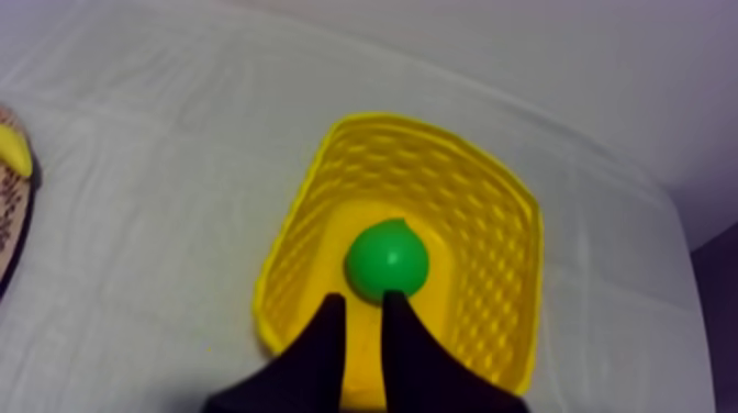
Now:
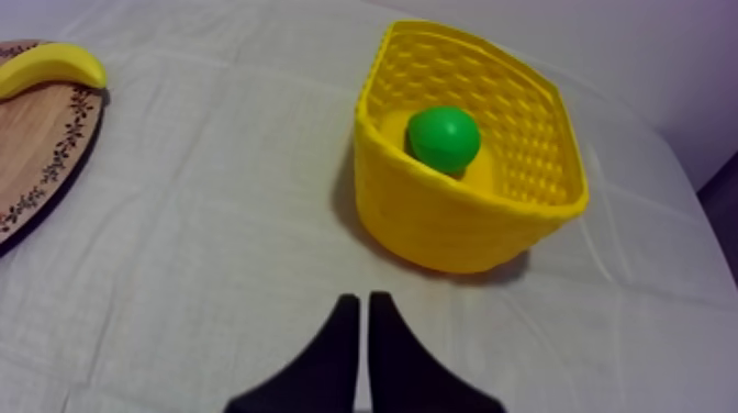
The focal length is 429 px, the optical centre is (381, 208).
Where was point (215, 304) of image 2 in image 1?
out of view
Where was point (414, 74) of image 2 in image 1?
[370, 165]
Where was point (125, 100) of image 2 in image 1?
[57, 182]
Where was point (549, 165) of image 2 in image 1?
[507, 305]
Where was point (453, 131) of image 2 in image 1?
[395, 261]
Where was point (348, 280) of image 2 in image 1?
out of view
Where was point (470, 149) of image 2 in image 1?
[417, 277]
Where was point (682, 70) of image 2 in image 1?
[706, 131]
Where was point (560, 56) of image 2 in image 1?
[568, 107]
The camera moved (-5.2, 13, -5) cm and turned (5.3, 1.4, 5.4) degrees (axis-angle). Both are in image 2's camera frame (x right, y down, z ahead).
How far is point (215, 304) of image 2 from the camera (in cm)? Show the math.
Same point in image 1: out of view, so can't triangulate
Depth ~ 25.4 cm
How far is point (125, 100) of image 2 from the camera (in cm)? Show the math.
Same point in image 1: (57, 182)
Lens distortion: too large to triangulate
Depth ~ 33.2 cm
